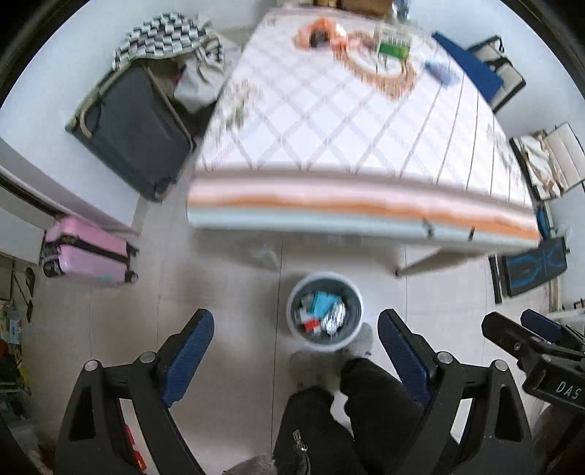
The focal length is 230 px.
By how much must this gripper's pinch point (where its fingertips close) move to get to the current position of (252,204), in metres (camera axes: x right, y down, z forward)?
(-0.049, -0.087, 0.131)

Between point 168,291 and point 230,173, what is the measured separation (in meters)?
0.864

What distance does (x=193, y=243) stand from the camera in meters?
0.974

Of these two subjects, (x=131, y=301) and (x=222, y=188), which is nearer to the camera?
(x=222, y=188)

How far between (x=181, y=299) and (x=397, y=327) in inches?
39.56

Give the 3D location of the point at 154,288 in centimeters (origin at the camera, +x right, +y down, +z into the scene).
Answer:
(-66.9, 19.5, 91.4)

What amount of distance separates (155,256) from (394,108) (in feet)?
3.638

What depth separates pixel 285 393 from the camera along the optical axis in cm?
80.3

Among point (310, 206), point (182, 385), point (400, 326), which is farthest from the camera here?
point (310, 206)

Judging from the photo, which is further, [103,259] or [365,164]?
[103,259]

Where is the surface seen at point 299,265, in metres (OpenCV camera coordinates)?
(0.023, 0.075, 0.948)

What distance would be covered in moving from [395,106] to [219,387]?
1.109 metres

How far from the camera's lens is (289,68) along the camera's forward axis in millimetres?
336

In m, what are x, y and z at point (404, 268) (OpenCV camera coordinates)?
(0.472, 0.086, 0.875)

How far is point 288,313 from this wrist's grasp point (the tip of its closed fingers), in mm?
555

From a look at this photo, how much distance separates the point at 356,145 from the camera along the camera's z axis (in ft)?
0.926

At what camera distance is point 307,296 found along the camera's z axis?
2.507ft

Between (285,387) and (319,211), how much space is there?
0.838 meters

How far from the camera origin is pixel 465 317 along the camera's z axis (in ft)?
2.861

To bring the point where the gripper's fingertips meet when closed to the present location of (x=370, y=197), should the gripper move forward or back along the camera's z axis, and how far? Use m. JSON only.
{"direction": "forward", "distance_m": 0.130}

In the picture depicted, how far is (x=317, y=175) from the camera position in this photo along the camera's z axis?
26.9cm

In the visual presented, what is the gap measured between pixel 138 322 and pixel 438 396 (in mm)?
1193

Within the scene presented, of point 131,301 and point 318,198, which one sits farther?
point 131,301

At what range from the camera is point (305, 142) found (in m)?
0.284

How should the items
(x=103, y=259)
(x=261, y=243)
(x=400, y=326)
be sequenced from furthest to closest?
(x=103, y=259) > (x=261, y=243) > (x=400, y=326)

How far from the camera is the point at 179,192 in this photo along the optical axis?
1.042 metres

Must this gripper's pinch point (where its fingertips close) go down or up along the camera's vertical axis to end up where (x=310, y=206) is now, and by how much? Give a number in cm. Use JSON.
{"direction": "up", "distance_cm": 8.2}
